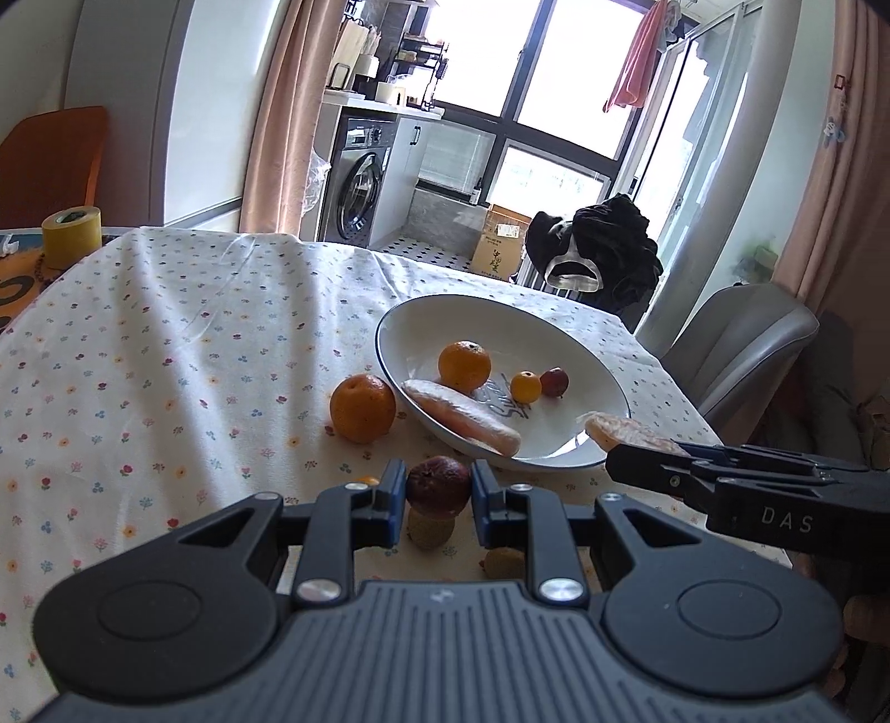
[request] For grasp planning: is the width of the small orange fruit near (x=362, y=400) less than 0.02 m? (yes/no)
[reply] No
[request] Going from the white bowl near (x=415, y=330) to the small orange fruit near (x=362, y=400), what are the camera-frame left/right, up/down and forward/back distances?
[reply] Left by 0.026 m / down by 0.051 m / back by 0.096 m
